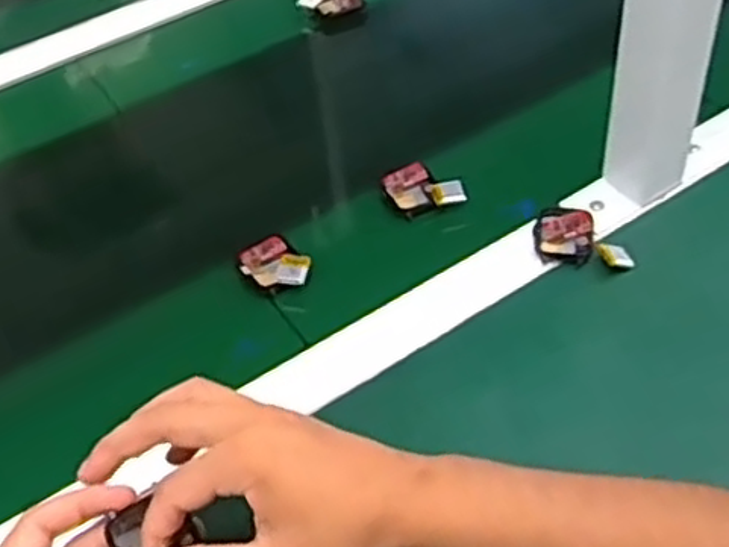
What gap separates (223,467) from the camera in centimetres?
41.3

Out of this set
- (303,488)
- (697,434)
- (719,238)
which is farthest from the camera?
(719,238)

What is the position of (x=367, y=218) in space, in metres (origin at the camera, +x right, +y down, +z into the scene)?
(0.002, -0.038, 0.632)

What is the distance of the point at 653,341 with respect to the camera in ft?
1.773

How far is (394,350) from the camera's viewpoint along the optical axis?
0.558 metres

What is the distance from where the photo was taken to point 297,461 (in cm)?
41.2

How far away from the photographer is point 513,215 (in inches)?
24.22

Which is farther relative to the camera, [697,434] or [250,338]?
[250,338]

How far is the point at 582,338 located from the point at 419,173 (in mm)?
175

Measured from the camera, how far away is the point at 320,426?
43.5 centimetres

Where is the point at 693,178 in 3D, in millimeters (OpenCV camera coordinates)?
(227, -66, 625)

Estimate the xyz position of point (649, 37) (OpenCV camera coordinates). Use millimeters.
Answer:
(167, -139, 530)

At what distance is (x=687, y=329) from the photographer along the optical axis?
0.542 m

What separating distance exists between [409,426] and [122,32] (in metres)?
0.495

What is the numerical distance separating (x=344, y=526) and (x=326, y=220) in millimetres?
275

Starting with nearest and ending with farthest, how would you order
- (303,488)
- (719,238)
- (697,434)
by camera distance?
(303,488)
(697,434)
(719,238)

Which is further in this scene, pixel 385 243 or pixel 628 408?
pixel 385 243

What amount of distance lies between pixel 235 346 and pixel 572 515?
0.256m

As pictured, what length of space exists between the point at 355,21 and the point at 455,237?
0.289 metres

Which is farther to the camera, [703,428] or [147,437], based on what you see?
[703,428]

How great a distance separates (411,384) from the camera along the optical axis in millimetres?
544

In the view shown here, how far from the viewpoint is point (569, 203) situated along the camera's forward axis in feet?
2.064

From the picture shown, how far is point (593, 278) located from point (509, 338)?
6.9 centimetres
